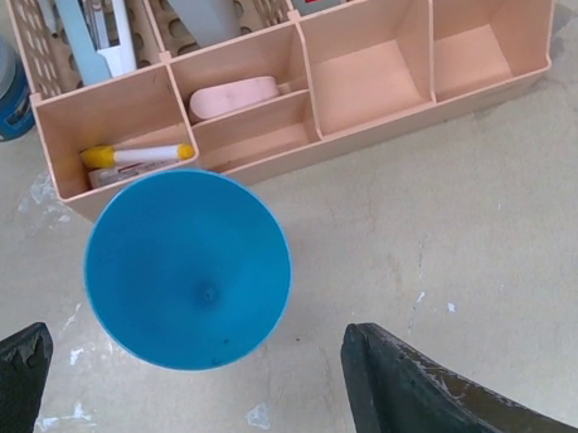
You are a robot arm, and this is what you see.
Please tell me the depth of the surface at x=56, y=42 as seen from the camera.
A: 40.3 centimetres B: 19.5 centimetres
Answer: A
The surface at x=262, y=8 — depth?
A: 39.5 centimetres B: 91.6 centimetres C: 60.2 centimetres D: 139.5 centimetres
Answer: A
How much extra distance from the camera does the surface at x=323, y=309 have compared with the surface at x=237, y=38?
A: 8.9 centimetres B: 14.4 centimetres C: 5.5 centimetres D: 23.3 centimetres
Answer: C
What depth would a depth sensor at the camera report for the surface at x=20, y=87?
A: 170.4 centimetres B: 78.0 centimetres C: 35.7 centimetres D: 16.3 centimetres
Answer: C
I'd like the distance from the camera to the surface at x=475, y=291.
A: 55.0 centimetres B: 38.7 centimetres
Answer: B
